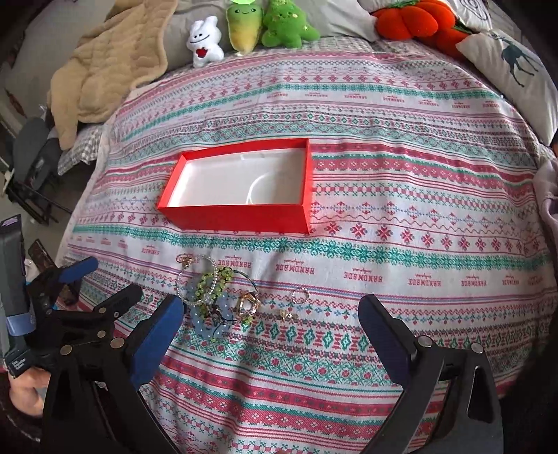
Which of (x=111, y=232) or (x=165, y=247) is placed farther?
(x=111, y=232)

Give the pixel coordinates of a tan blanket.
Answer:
(101, 70)

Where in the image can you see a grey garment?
(548, 202)

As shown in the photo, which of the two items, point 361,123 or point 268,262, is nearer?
point 268,262

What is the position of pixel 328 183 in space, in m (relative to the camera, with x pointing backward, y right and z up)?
(-0.260, 0.070, 0.066)

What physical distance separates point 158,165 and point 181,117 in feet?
0.54

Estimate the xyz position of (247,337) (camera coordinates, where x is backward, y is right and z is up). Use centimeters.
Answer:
(-21.0, -2.8, -10.9)

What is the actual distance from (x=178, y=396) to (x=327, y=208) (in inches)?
11.31

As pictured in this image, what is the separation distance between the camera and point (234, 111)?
35.6 cm

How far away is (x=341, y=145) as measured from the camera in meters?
0.27

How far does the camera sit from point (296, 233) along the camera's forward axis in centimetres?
24.3

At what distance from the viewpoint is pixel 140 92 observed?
0.48 m

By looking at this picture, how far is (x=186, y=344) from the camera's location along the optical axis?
0.681ft

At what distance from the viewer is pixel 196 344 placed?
0.679 feet

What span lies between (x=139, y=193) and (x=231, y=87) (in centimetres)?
29.7

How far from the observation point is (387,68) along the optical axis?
0.29m

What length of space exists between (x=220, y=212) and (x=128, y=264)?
0.642 feet

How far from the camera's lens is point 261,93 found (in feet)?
1.17

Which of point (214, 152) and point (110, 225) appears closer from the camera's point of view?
point (214, 152)
